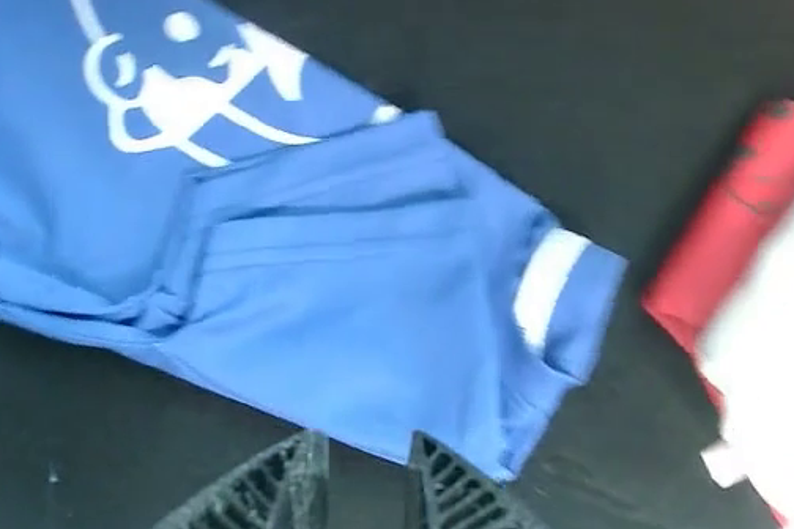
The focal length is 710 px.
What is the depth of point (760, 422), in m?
0.258
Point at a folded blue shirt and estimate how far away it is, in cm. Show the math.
Location: (246, 211)
Edge pixels: (152, 365), (271, 35)
Size in the image = √((271 - 152)² + (365 - 35)²) = 351 px
Actual size ≈ 13.8 cm
Depth = focal length × actual size / size in the image = 710 × 13.8 / 351 = 27.9 cm
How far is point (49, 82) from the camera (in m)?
0.275
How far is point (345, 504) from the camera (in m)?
0.291
